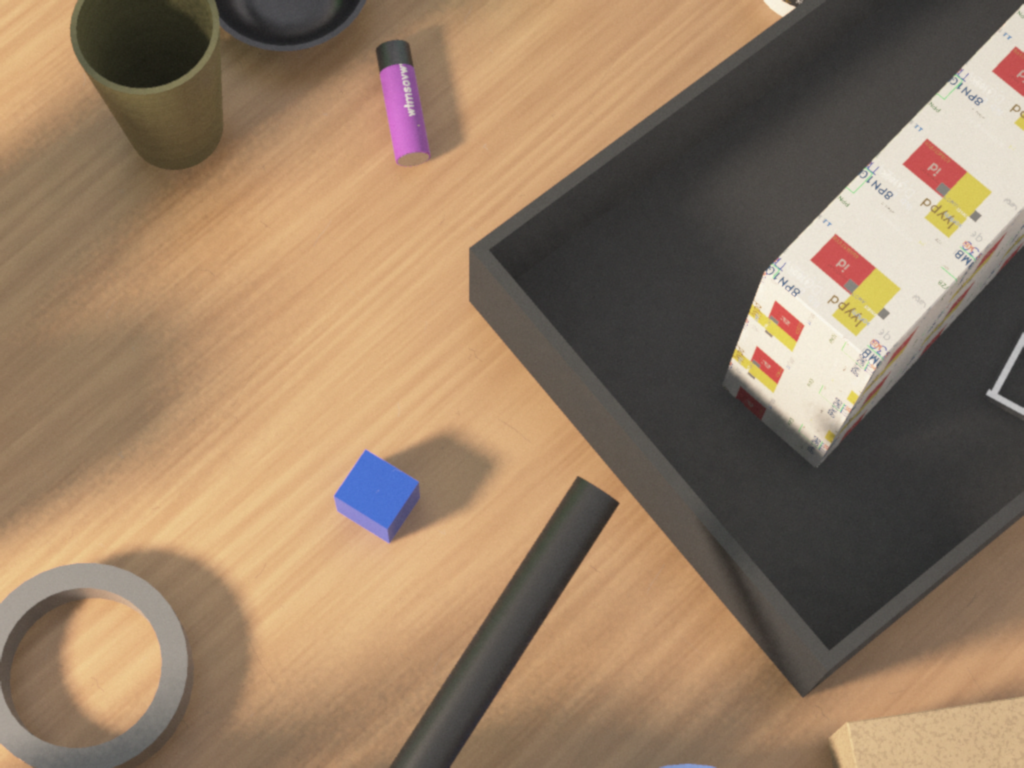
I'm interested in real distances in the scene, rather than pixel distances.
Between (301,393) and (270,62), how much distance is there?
185 millimetres

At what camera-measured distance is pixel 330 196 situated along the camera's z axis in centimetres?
109.6

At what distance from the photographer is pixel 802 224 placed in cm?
109.3

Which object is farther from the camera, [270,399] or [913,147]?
[270,399]

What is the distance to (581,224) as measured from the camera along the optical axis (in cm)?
108.0

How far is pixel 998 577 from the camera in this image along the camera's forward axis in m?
1.042

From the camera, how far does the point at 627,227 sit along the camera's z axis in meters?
1.091

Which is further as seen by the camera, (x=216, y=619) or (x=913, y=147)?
(x=216, y=619)

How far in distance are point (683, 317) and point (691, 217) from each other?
0.055 metres

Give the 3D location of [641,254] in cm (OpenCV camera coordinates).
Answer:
(6.7, -6.7, 108.6)

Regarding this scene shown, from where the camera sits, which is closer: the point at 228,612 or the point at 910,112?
the point at 228,612

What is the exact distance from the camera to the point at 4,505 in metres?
1.043

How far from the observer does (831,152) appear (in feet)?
3.629

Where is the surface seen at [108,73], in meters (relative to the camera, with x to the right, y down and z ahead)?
(-0.201, -0.155, 1.054)

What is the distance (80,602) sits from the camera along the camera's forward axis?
1029 millimetres

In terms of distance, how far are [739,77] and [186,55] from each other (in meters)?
0.281

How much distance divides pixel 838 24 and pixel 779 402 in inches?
8.54
